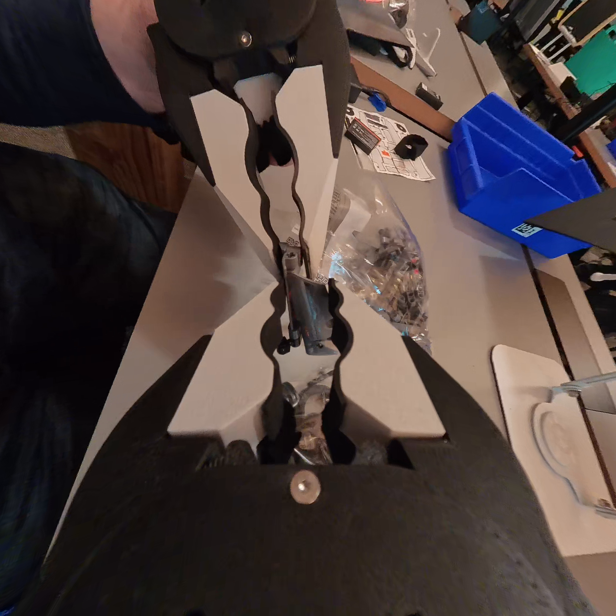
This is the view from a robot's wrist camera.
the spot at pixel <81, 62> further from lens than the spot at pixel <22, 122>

Nope.

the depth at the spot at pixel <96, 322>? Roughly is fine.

The spot at pixel <96, 322> sits about 13 inches away.

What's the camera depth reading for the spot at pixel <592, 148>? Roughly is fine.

Somewhere near 59 inches.

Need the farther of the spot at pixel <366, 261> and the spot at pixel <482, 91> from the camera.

The spot at pixel <482, 91>, I'd say.

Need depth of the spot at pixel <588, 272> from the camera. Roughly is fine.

The depth is 59 inches.

